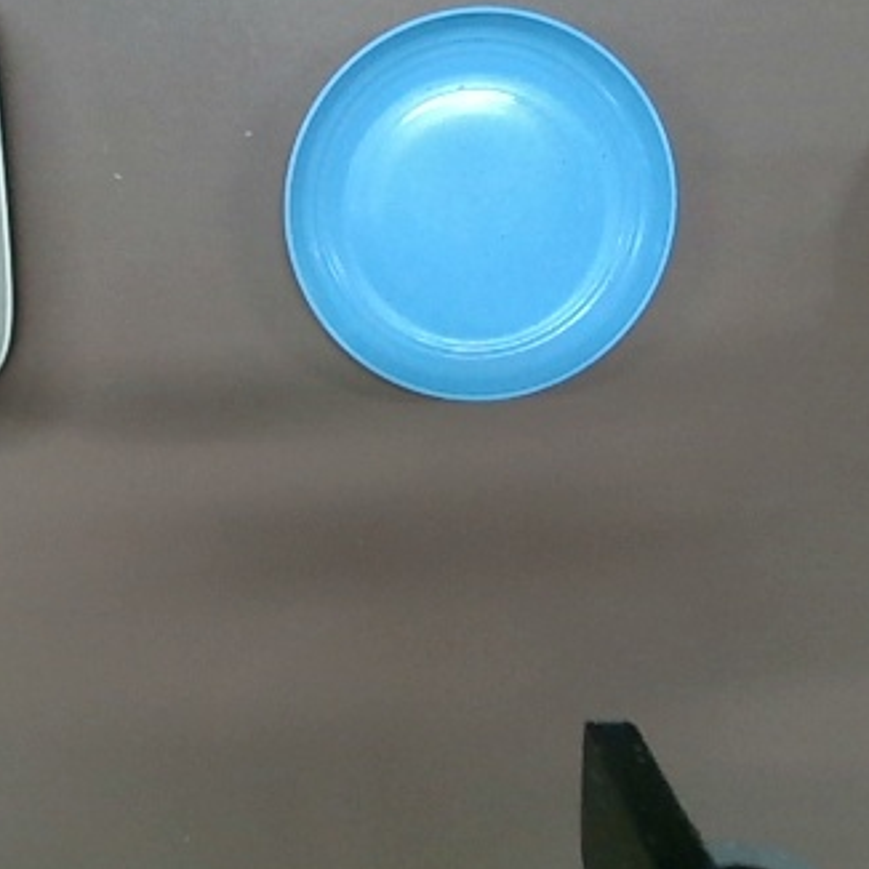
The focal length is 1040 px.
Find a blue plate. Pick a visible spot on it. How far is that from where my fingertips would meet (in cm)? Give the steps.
Where the fingertips would meet: pixel (282, 743), depth ~ 16.4 cm
Blue plate: pixel (483, 174), depth ~ 53.9 cm
Forward = object depth - fingertip depth = 53.9 - 16.4 = 37.5 cm
Right of the fingertips ~ 8.1 cm
Down from the fingertips ~ -15.5 cm
Distance = sqrt(forward**2 + right**2 + down**2) = sqrt(37.5**2 + 8.1**2 + (-15.5)**2) = 41.4 cm
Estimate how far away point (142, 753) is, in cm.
62.0
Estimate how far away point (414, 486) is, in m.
0.582
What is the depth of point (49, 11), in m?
0.530
